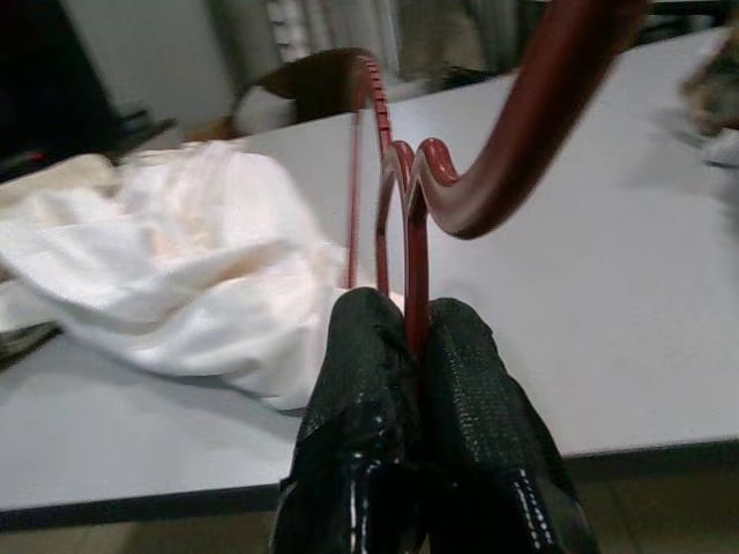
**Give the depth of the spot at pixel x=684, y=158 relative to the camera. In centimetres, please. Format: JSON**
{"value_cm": 36.0}

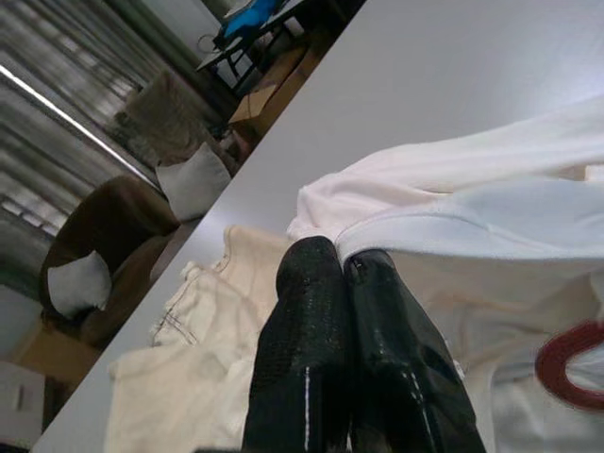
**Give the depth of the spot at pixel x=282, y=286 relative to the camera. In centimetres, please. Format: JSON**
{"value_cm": 7.9}

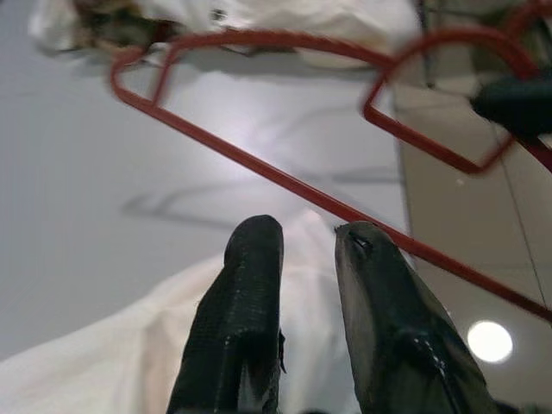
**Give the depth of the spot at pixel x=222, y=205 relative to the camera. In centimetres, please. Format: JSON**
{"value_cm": 25.7}

